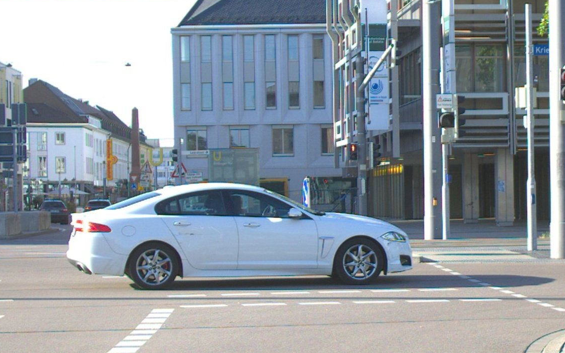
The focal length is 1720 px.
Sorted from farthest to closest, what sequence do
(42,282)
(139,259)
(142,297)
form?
(42,282) > (139,259) > (142,297)

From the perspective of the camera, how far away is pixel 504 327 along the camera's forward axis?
57.8 ft

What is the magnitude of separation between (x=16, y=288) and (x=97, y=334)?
7166 mm

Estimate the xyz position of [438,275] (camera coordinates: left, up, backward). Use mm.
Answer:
(-2328, -1465, -25610)

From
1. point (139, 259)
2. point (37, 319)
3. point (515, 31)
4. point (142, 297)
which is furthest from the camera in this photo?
point (515, 31)

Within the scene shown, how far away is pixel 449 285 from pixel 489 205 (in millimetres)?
51038

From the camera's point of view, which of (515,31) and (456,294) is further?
(515,31)

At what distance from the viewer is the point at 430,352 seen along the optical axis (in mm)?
14928

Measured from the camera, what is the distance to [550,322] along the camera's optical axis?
1812 cm

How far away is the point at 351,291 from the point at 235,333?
5982mm

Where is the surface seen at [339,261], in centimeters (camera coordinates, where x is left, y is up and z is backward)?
(-80, -118, -2405)

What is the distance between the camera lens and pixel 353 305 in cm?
2044

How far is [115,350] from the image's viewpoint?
1542 centimetres

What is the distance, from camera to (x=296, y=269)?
24006 mm

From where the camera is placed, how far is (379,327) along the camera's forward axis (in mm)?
17696

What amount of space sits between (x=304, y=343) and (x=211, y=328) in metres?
2.25

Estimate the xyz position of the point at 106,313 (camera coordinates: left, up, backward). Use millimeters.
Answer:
(2023, -1562, -19799)

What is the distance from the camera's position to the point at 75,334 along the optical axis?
17242 mm

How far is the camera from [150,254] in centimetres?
2365

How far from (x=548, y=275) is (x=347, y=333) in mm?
8849

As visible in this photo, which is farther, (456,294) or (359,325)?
(456,294)

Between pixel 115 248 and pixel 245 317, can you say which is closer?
pixel 245 317

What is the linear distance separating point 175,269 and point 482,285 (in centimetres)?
430
